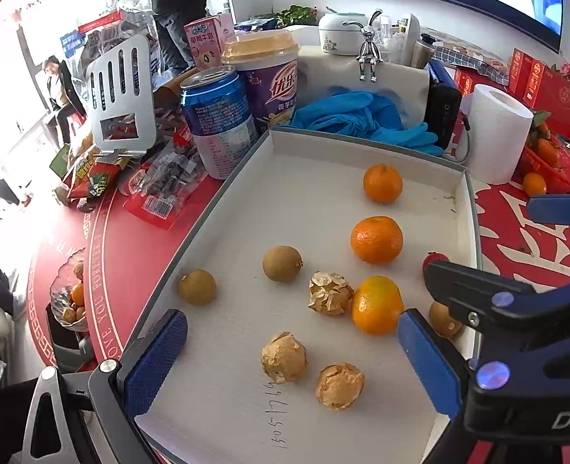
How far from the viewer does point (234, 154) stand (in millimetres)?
233

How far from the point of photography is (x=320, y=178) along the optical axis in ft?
0.79

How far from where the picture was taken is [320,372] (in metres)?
0.13

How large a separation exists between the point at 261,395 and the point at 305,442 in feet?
0.14

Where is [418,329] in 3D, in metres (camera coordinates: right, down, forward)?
(0.052, 0.038, 0.082)

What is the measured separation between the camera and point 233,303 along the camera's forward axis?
17.5cm

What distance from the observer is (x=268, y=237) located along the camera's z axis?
207 mm

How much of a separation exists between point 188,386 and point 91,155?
35.2 cm

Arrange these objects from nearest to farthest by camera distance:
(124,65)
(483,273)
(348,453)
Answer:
1. (483,273)
2. (348,453)
3. (124,65)

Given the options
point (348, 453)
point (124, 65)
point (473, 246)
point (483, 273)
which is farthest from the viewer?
point (124, 65)

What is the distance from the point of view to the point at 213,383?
141 millimetres

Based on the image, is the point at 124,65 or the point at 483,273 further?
the point at 124,65

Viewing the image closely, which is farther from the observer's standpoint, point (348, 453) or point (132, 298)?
point (132, 298)

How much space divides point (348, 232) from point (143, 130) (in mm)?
227

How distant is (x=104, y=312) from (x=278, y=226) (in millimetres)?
186

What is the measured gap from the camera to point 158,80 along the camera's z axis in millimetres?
307

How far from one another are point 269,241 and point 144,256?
0.412 ft

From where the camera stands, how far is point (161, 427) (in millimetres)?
120

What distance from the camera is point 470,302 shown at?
6.2cm

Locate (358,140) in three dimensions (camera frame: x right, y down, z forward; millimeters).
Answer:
(70, -89, 224)

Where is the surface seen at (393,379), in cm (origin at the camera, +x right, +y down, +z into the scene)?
(6.9, 9.3, 12.9)

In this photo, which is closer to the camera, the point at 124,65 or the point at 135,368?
the point at 135,368

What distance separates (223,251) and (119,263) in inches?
4.75
